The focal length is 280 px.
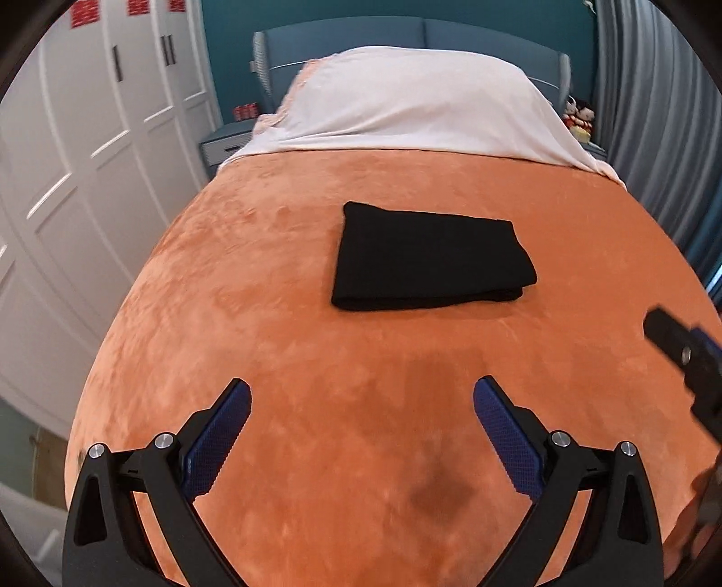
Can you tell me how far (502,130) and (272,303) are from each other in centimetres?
97.0

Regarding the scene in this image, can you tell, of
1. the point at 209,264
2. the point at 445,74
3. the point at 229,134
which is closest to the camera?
the point at 209,264

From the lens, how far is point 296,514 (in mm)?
227

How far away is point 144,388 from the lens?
316 mm

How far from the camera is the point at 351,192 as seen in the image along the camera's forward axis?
0.639 m

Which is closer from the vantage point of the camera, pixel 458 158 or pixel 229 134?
pixel 458 158

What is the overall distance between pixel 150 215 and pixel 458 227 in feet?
4.643

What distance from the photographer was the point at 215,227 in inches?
22.76

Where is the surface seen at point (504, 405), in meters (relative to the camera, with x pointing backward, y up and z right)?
(-0.087, -0.037, 0.051)

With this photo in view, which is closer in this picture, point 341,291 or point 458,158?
point 341,291

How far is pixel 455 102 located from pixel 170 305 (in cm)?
103.0

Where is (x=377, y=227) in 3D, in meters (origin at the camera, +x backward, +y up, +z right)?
(-0.472, 0.131, 0.026)

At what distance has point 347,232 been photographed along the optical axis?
1.556ft

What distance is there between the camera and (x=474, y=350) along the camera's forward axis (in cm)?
35.2

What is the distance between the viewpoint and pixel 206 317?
0.407 metres

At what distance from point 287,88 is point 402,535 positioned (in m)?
1.841

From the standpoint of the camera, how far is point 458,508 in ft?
0.736

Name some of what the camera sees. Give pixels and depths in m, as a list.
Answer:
- black pants [429, 258]: 0.423 m
- orange bedspread [316, 361]: 0.355 m
